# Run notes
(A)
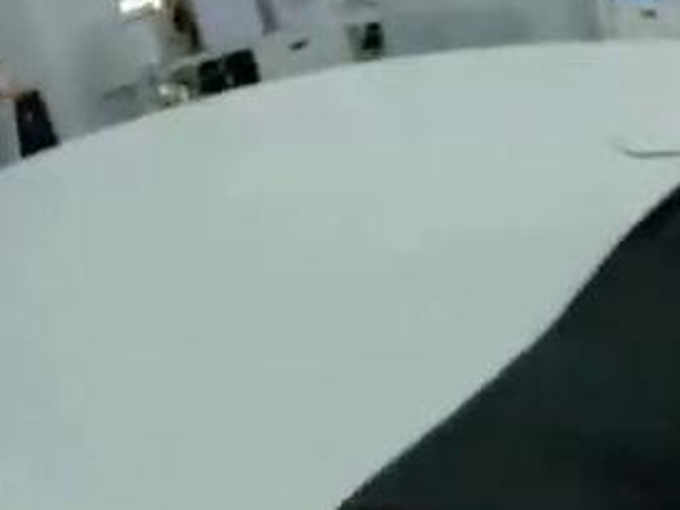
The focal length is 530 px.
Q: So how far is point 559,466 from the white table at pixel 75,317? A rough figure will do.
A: 32 centimetres.
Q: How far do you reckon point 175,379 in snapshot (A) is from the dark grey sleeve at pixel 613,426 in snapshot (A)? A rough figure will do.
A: 21 centimetres.
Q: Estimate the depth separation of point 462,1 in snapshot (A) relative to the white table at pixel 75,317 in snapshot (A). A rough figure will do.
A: 60 centimetres.
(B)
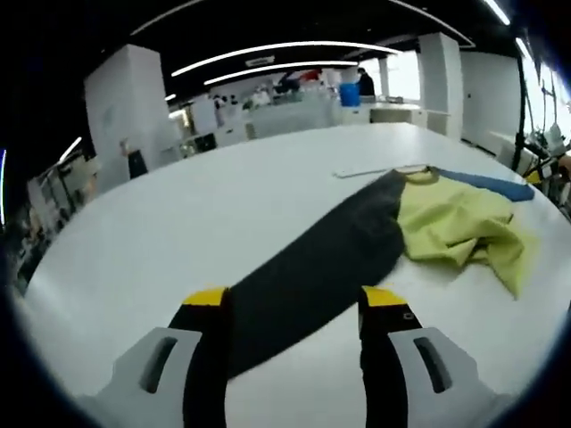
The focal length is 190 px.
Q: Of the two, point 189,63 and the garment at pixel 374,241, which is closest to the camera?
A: The garment at pixel 374,241.
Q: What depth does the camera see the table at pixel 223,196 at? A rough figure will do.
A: 42 centimetres.
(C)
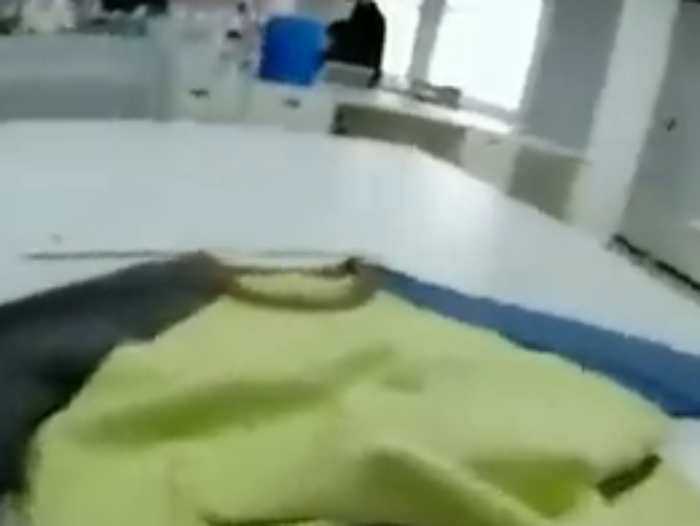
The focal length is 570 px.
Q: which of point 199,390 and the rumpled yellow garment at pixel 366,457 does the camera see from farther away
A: Point 199,390.
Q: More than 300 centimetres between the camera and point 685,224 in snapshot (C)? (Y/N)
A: Y.
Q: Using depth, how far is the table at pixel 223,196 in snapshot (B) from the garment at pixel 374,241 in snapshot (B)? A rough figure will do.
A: 34 centimetres.
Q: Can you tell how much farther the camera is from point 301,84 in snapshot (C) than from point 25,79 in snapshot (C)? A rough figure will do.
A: 176 centimetres.
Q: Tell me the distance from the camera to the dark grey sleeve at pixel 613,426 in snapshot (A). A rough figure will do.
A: 16 centimetres.
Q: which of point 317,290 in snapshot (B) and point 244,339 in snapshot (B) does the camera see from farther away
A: Point 317,290 in snapshot (B).
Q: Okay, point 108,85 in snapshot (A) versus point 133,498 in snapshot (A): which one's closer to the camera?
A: Point 133,498 in snapshot (A).
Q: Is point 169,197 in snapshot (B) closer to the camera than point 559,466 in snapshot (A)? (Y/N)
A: N.
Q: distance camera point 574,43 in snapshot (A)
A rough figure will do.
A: 91 centimetres.
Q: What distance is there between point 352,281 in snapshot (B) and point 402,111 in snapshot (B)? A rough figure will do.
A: 317 centimetres.
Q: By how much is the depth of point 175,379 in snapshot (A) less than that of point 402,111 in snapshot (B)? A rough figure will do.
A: 208 centimetres.
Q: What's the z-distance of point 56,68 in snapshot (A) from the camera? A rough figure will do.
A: 217 centimetres.
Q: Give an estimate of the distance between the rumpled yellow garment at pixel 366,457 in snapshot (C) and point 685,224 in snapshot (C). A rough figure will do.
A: 492 centimetres.
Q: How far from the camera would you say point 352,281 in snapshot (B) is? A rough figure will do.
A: 19 centimetres.
